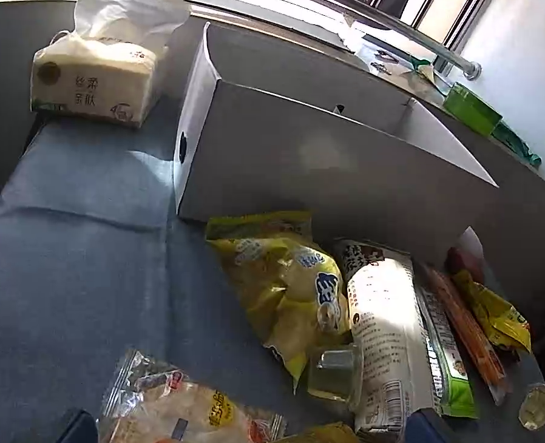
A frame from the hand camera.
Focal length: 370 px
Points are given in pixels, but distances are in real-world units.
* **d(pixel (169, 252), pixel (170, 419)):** 13.3cm
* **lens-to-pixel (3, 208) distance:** 23.5cm
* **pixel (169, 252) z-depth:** 26.2cm
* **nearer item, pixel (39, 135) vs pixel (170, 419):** pixel (170, 419)
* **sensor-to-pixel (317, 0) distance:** 81.0cm
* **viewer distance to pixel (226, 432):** 15.8cm
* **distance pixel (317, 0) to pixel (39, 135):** 75.2cm
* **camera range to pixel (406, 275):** 26.8cm
